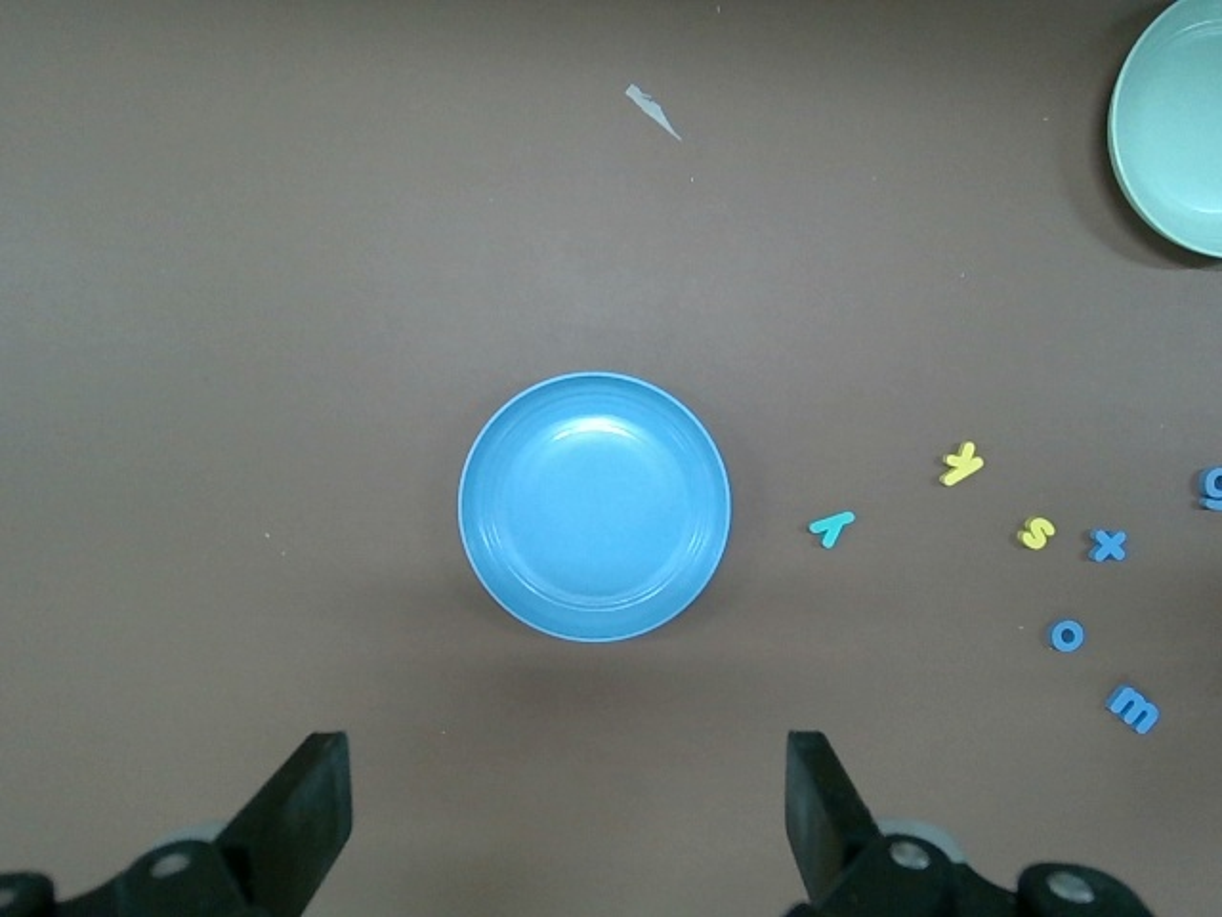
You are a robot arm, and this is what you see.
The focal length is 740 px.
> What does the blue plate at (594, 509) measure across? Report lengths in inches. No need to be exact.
about 8 in
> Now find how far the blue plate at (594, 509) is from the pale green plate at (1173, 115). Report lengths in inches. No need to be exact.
about 20 in
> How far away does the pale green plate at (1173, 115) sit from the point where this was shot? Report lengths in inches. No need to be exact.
about 21 in
